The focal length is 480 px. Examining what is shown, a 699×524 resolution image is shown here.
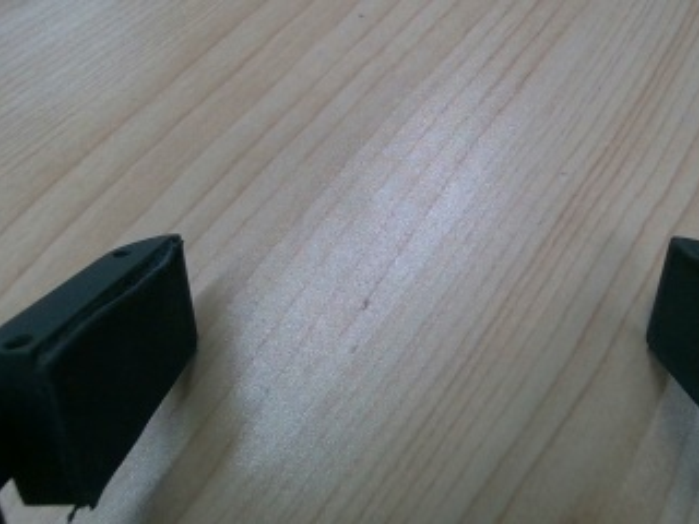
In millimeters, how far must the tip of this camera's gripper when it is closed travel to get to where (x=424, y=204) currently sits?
16

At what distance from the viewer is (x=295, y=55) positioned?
0.130m

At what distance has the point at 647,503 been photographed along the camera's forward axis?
3.27 inches

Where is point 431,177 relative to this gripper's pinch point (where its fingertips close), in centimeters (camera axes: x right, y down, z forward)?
(0.0, -2.2, 0.3)

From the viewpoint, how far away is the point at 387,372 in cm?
9.6

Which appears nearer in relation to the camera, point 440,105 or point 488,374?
point 488,374

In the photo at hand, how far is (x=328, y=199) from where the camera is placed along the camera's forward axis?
112 millimetres

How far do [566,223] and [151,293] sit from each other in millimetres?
87

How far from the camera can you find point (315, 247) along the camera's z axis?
0.108m

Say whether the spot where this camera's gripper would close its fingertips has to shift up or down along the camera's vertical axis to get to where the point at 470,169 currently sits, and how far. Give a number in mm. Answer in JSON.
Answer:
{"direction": "up", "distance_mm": 25}

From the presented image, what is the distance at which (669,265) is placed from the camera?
0.255ft

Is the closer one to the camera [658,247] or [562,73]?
[658,247]

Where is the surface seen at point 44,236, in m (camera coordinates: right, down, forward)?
(-0.069, -0.006, 0.113)

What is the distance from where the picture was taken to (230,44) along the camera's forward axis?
133 millimetres

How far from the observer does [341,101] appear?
0.404 feet

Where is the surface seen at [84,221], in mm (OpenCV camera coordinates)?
(-61, -9, 114)

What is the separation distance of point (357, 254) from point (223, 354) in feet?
0.115

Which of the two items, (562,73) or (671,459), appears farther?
(562,73)

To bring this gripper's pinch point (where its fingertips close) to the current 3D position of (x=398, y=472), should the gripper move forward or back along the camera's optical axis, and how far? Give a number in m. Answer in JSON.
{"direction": "back", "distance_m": 0.021}

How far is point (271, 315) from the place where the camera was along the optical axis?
10.3 centimetres

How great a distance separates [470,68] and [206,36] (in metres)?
0.073

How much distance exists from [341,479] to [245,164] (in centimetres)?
7.4

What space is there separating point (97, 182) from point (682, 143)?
144mm

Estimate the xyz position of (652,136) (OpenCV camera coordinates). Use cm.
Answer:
(7.7, -3.2, 11.4)

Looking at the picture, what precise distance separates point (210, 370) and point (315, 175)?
50 millimetres
